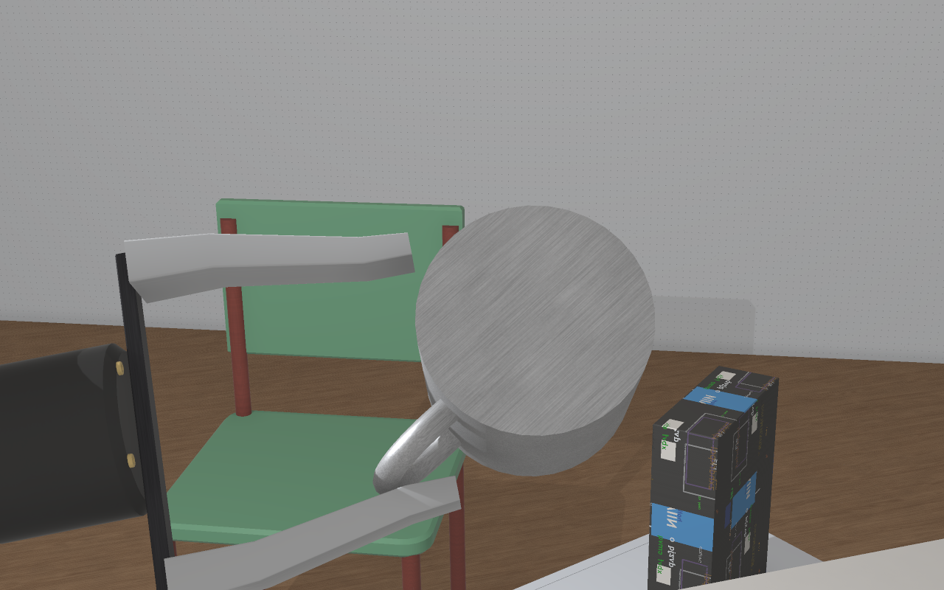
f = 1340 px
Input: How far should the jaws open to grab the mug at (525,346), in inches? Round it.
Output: 3 inches.
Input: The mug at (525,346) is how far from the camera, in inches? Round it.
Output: 18 inches.
